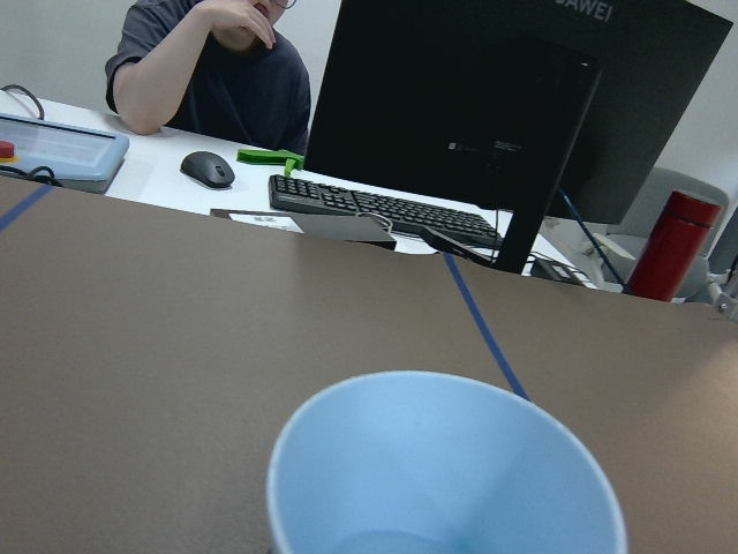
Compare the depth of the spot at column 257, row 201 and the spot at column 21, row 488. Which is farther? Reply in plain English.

The farther one is the spot at column 257, row 201.

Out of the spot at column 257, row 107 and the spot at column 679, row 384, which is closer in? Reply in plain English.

The nearer one is the spot at column 679, row 384.

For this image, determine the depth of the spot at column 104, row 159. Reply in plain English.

The depth is 0.777 m.

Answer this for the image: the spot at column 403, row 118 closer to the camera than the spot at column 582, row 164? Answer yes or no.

yes

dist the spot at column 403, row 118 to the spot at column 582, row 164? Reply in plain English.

Roughly 0.283 m.

